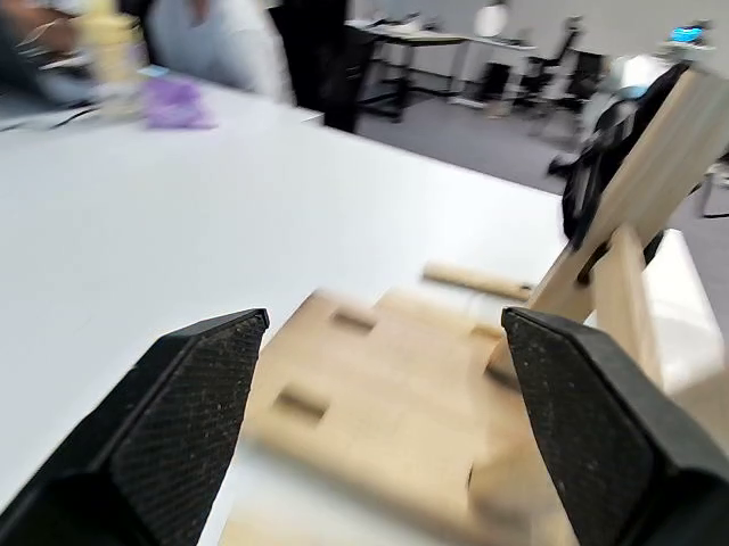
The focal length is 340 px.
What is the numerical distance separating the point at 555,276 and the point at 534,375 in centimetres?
18.8

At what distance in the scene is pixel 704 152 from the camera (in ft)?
0.602

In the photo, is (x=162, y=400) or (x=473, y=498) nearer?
(x=162, y=400)

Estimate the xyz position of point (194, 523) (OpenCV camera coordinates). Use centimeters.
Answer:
(-3.3, 4.3, 6.4)

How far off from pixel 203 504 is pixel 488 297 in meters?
0.353

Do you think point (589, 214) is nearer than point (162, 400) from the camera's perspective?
No

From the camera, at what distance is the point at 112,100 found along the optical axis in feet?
2.007

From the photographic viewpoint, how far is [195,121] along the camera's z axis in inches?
25.70

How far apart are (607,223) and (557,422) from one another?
0.196 m

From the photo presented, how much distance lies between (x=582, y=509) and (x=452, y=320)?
270 millimetres

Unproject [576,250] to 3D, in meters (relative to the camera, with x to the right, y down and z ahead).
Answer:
(0.136, -0.028, 0.230)

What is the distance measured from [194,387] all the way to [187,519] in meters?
0.023

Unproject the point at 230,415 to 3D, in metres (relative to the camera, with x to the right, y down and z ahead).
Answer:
(-0.033, 0.028, 0.080)

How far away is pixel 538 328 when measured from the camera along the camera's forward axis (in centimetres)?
7.9

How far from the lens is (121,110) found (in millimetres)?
624

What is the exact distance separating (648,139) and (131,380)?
25.6cm

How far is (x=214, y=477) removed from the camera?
7.2 centimetres

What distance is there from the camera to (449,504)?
204 millimetres

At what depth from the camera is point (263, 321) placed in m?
0.100

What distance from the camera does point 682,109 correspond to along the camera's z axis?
0.581ft
